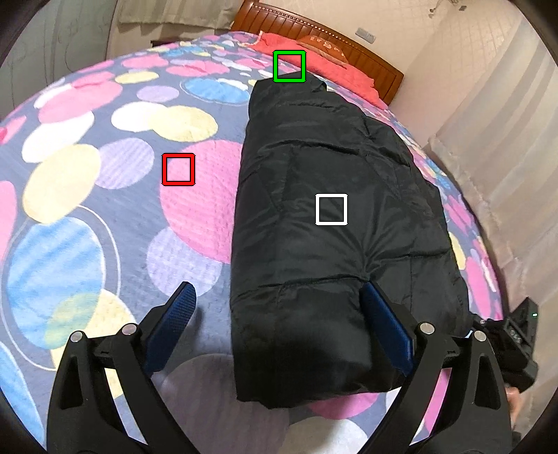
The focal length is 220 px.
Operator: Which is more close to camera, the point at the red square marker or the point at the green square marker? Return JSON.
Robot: {"answer": "point at the red square marker"}
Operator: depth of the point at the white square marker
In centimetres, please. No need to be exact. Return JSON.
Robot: {"answer_cm": 13}
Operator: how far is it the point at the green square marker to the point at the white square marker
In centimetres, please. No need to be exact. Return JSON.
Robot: {"answer_cm": 109}
